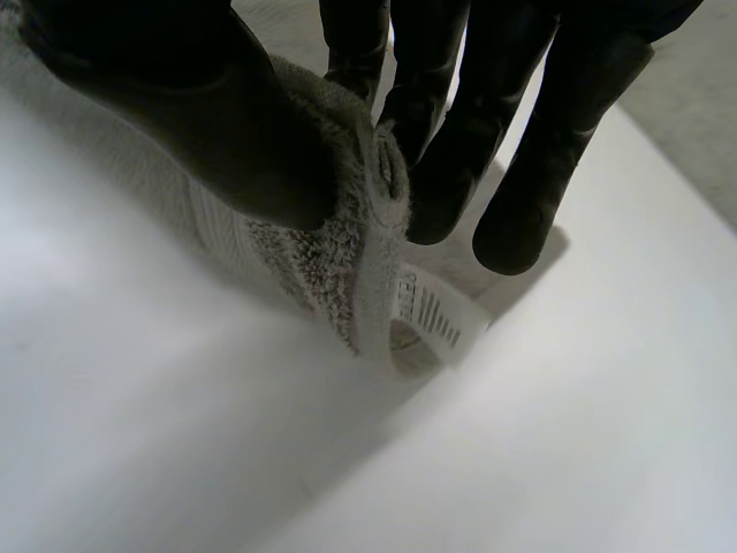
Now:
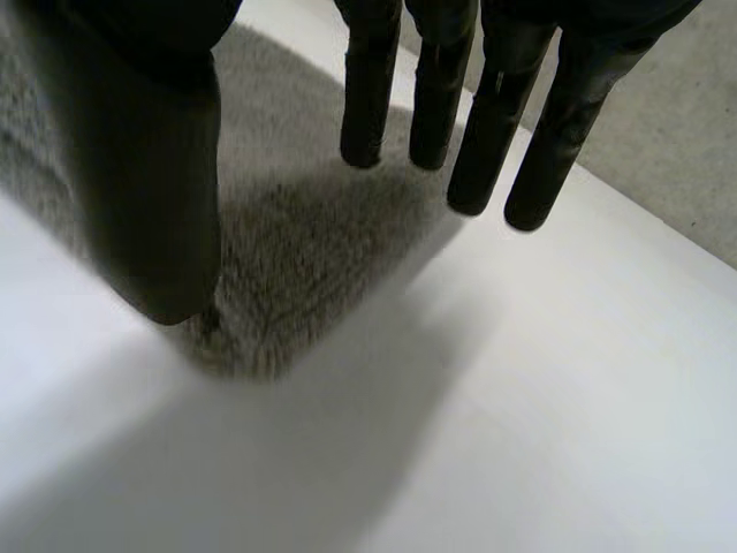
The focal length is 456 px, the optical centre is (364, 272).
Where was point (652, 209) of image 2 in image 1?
[680, 167]
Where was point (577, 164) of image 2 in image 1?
[620, 109]
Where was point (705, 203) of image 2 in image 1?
[732, 170]
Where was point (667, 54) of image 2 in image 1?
out of view
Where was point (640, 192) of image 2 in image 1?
[674, 149]
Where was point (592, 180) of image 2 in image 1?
[626, 127]
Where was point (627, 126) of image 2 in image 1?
[678, 77]
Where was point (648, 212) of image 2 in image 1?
[675, 169]
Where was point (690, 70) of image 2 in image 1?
out of view
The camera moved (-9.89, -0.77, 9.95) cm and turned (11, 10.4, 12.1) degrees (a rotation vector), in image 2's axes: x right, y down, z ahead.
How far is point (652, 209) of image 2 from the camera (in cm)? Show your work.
In image 1: (680, 167)
Lens distortion: small
Corrected for the turn = (680, 167) rotated by (-11, -10.4, -12.1) degrees = (546, 214)
Disparity in x = 546 - 652 = -106 px
Pixels from centre = 546 - 364 = 182 px
Depth = (focal length * move right - pixels from centre * move ahead) / disparity = (456 * (-9.89) - 182 * 9.95) / (-106) = (-4509.84 - 1810.9) / (-106) = -6320.74 / (-106) = 59.6 cm
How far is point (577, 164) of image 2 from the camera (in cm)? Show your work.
In image 1: (620, 109)
Lens distortion: small
Corrected for the turn = (620, 109) rotated by (-11, -10.4, -12.1) degrees = (485, 175)
Disparity in x = 485 - 577 = -92 px
Pixels from centre = 485 - 364 = 121 px
Depth = (focal length * move right - pixels from centre * move ahead) / disparity = (456 * (-9.89) - 121 * 9.95) / (-92) = (-4509.84 - 1203.95) / (-92) = -5713.79 / (-92) = 62.1 cm
